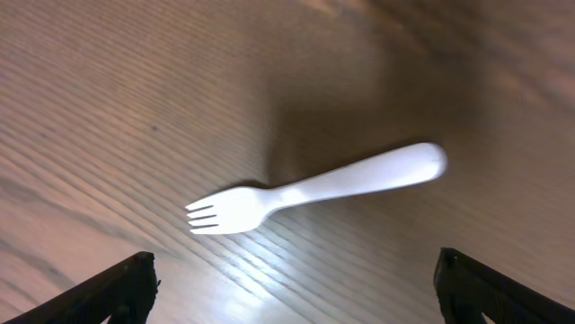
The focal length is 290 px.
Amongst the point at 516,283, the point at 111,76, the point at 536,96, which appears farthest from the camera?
the point at 111,76

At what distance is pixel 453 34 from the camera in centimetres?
17.2

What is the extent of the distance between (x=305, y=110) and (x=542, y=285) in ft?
0.565

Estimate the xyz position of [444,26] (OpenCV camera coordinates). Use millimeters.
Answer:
(92, -81, 172)

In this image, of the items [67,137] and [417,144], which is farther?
[67,137]

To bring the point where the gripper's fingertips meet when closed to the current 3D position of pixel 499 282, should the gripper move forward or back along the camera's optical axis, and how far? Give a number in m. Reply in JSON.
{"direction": "back", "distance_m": 0.026}

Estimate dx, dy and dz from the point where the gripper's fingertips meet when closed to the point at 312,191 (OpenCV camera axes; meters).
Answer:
(0.015, -0.016, 0.083)

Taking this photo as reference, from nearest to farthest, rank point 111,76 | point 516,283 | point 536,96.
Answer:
1. point 516,283
2. point 536,96
3. point 111,76

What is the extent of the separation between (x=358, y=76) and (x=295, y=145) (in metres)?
0.057

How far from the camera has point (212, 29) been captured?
18.7cm

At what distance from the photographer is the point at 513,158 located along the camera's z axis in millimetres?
168

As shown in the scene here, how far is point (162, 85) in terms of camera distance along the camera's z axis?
191 mm

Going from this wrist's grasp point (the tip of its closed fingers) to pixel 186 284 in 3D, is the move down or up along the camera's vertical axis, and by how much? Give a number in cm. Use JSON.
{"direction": "down", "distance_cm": 4.6}

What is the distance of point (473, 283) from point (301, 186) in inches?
4.42

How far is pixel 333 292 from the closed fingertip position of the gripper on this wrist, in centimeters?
10.1

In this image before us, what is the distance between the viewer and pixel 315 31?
0.180 meters

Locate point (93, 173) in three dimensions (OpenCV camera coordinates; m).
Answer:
(-0.133, 0.007, 0.197)

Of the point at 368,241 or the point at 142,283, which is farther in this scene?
the point at 368,241

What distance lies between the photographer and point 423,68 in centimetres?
17.4

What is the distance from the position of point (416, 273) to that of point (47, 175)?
253 mm

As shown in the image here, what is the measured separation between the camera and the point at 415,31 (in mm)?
174

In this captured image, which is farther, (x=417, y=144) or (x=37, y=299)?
(x=37, y=299)

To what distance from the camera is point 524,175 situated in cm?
16.8

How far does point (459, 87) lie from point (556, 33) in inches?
2.35

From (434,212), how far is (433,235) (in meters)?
0.013

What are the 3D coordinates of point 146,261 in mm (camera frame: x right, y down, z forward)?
(-45, 31, 90)

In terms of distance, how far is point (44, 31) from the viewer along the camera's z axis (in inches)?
7.89
